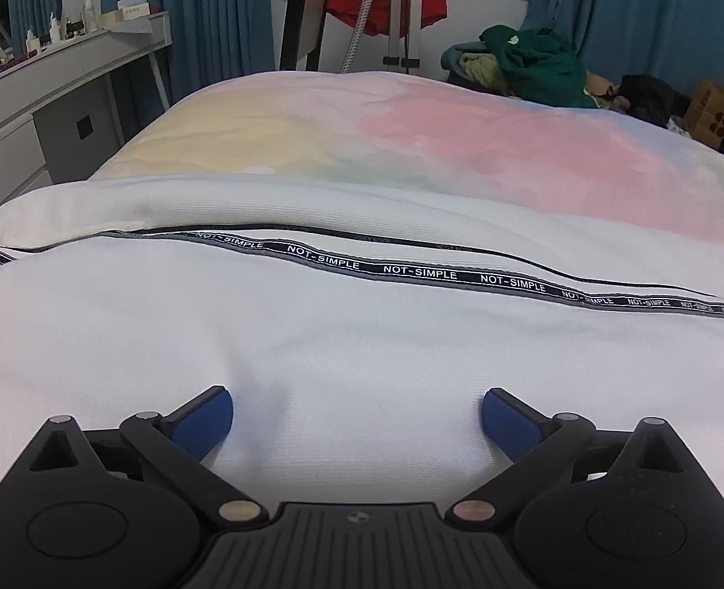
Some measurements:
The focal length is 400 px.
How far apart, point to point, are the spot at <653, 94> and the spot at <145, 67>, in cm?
Around 217 cm.
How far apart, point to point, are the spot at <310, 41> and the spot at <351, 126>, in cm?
Around 79 cm.
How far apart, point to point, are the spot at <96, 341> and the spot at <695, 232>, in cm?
Around 51 cm.
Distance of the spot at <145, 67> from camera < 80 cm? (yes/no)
No
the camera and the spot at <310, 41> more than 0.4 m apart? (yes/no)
Yes
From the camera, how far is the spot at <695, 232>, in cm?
Maybe 32 cm.
